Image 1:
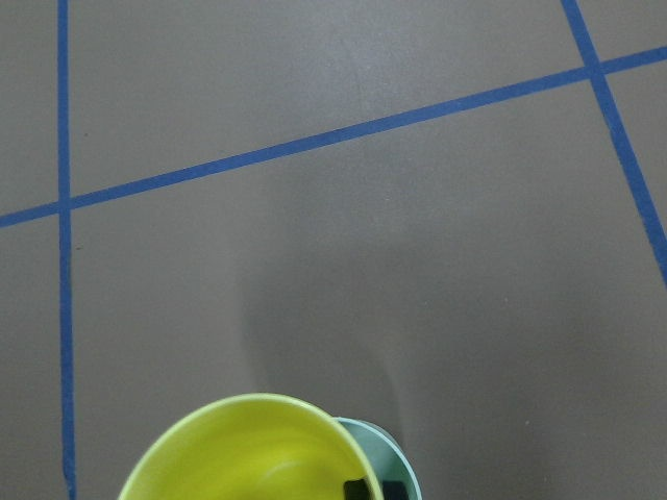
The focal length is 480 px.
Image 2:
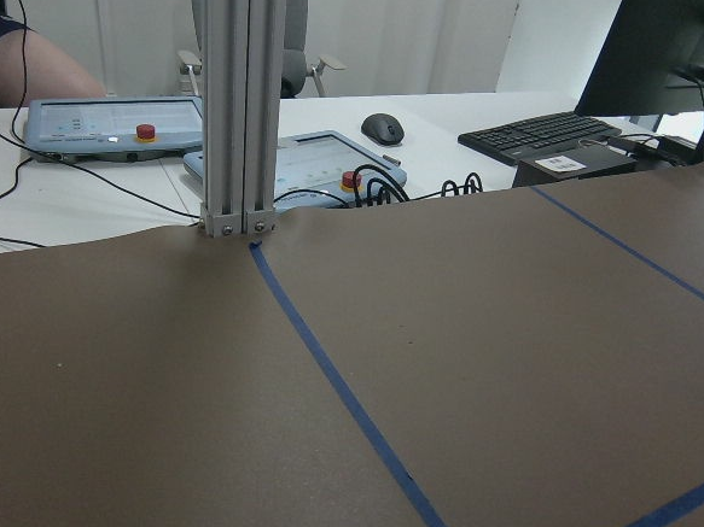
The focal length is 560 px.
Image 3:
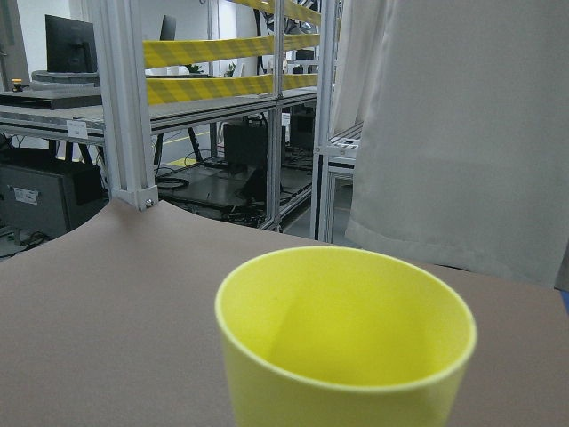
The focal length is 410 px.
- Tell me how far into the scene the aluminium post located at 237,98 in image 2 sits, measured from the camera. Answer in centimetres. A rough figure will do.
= 46
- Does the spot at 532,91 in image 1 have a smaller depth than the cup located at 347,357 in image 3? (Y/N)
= N
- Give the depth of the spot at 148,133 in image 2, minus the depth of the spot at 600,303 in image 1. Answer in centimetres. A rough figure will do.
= 57
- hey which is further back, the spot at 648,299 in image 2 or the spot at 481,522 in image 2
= spot at 648,299 in image 2
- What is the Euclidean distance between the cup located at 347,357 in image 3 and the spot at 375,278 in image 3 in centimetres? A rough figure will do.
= 4
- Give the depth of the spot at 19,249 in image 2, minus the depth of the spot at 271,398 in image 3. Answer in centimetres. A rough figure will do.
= 53
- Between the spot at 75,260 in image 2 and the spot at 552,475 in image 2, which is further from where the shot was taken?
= spot at 75,260 in image 2
